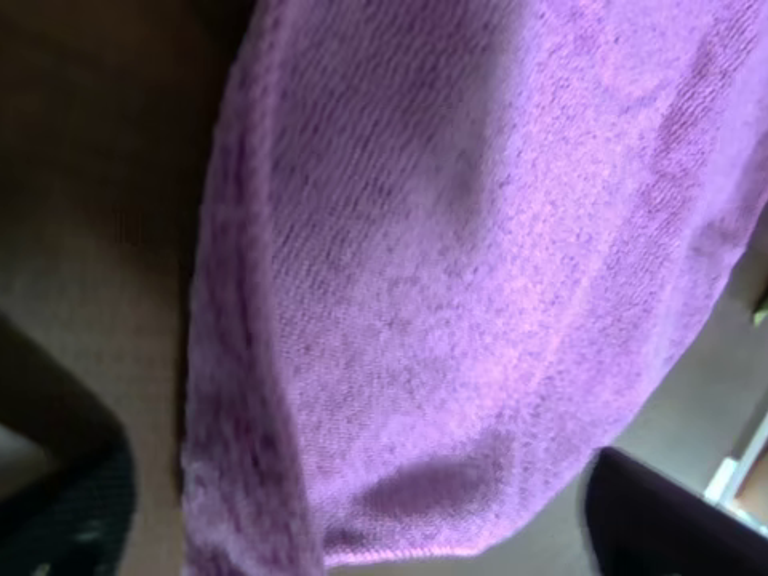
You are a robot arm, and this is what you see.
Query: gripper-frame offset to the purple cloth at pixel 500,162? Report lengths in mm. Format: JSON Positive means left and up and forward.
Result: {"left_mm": -38, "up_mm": 43, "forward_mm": 60}
